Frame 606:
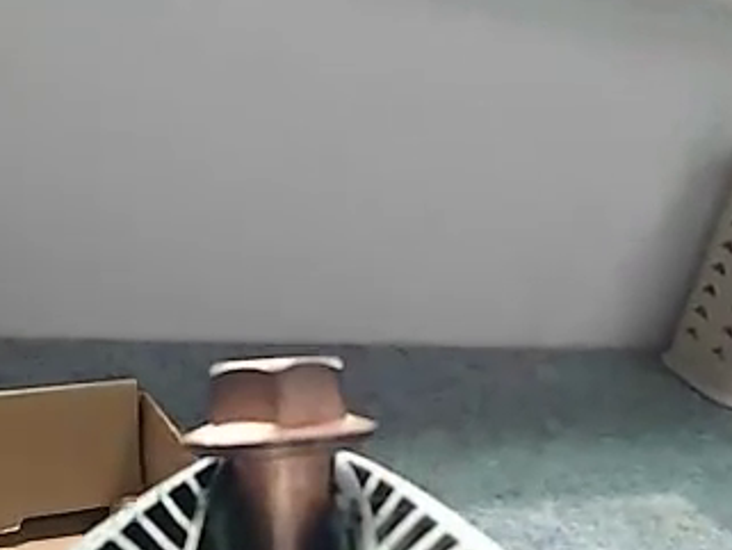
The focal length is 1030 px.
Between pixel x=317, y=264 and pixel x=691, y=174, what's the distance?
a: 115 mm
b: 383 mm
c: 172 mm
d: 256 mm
d
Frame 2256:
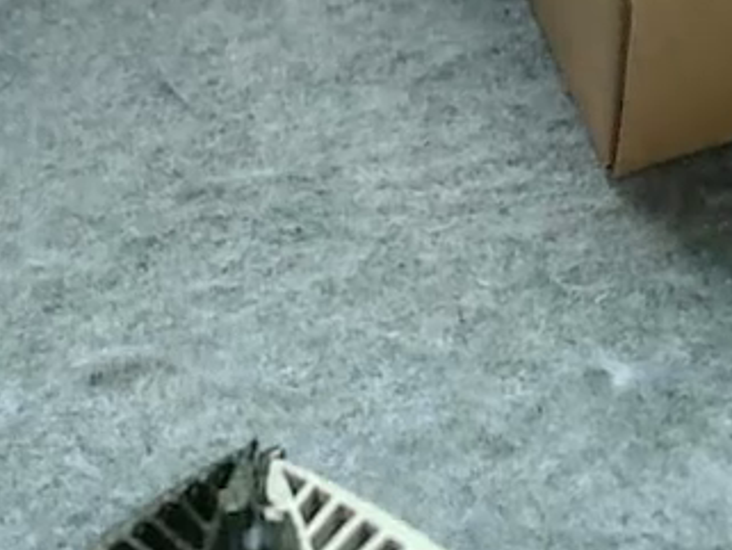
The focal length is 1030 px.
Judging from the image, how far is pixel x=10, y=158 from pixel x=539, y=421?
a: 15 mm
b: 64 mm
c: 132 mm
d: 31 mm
c
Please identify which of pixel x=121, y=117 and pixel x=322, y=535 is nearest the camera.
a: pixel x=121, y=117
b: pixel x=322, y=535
b
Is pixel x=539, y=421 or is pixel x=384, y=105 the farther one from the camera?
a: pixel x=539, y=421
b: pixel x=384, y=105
b
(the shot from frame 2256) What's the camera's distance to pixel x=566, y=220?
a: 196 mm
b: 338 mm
a
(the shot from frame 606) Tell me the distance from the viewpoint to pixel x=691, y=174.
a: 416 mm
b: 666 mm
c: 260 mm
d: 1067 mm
b
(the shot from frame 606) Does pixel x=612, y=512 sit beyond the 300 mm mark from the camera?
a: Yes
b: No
a
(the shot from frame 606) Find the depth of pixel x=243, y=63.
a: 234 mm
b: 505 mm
b
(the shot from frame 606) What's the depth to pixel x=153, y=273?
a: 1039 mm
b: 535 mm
b
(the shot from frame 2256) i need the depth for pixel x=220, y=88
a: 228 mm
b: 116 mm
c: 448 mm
a
